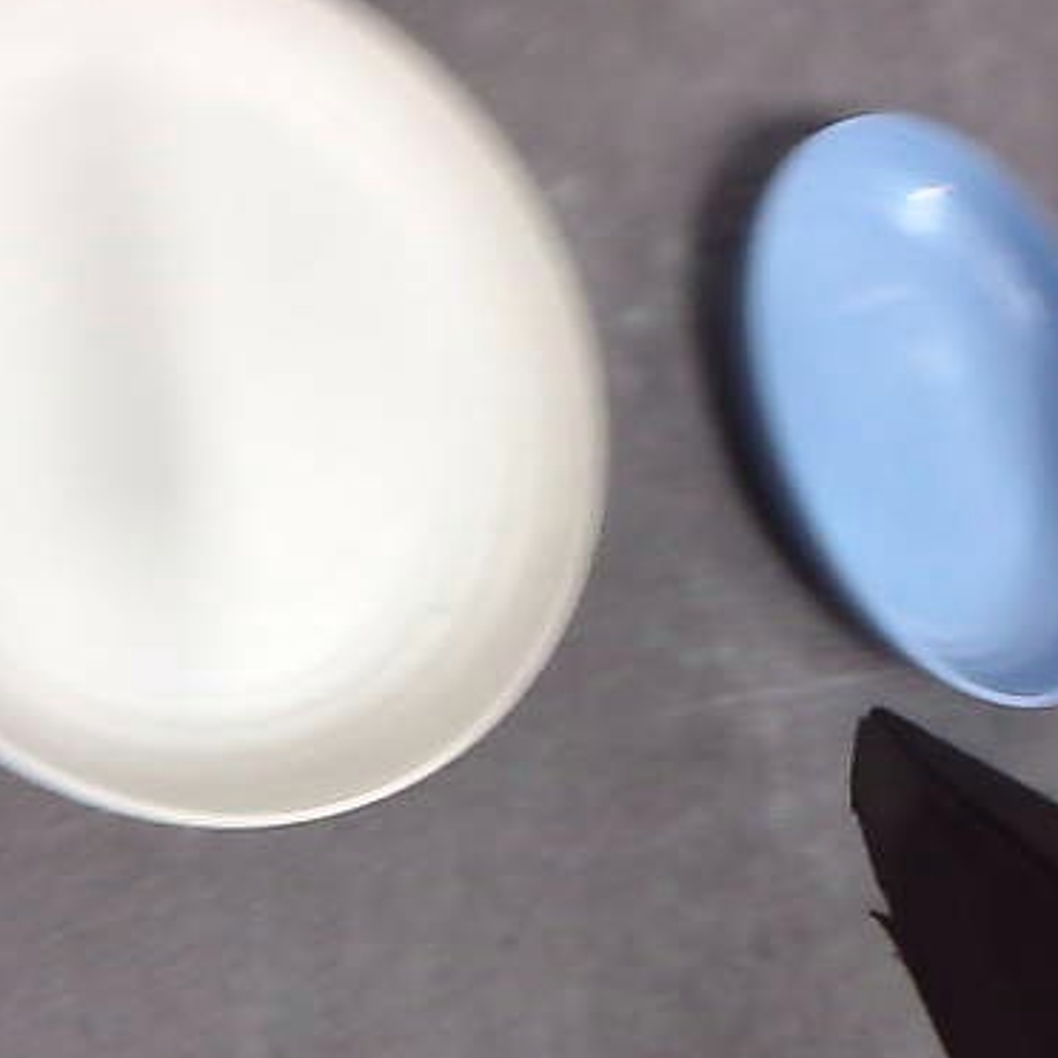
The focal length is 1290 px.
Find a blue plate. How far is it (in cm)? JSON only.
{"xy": [933, 357], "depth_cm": 45.9}
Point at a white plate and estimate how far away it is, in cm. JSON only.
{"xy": [166, 340], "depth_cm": 30.0}
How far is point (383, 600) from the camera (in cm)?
31.1
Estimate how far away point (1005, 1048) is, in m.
0.097
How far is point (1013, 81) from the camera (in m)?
0.549
